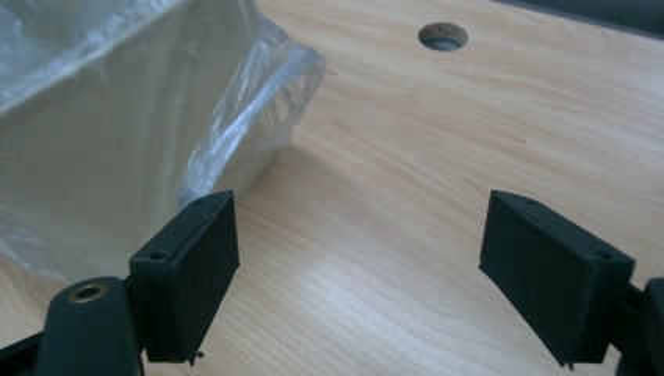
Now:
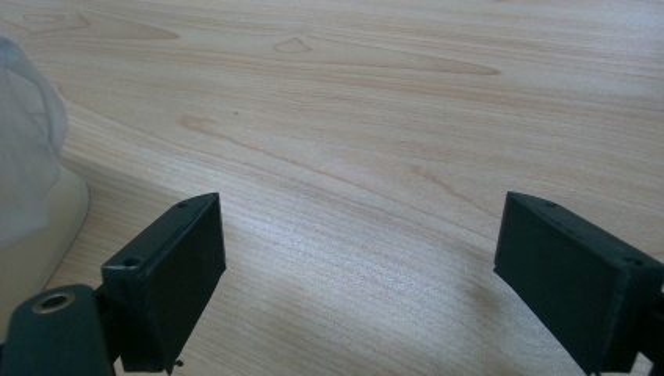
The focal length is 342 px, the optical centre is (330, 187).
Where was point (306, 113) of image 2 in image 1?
[410, 137]
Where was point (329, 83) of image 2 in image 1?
[426, 124]
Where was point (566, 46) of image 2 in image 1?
[567, 137]
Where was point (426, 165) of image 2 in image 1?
[474, 179]
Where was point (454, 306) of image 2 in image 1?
[475, 248]
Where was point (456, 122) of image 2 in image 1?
[495, 162]
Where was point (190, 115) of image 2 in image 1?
[341, 121]
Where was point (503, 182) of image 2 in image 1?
hidden
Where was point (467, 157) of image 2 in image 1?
[497, 181]
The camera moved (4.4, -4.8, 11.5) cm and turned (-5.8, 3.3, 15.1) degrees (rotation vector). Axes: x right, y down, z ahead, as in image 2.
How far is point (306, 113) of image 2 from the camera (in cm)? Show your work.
In image 1: (410, 137)
Lens distortion: small
Corrected for the turn = (410, 137) rotated by (5.8, -3.3, -15.1) degrees = (371, 85)
Parallax in x = 371 − 306 = 65 px
Pixels from centre = 371 − 330 = 41 px
Depth = (focal length × move right − pixels from centre × move ahead) / parallax = (342 × 4.4 − 41 × 11.5) / 65 = (1504.8 − 471.5) / 65 = 1033.3 / 65 = 15.9 cm
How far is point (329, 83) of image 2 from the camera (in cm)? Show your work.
In image 1: (426, 124)
Lens distortion: small
Corrected for the turn = (426, 124) rotated by (5.8, -3.3, -15.1) degrees = (383, 68)
Parallax in x = 383 − 329 = 54 px
Pixels from centre = 383 − 330 = 53 px
Depth = (focal length × move right − pixels from centre × move ahead) / parallax = (342 × 4.4 − 53 × 11.5) / 54 = (1504.8 − 609.5) / 54 = 895.3 / 54 = 16.6 cm
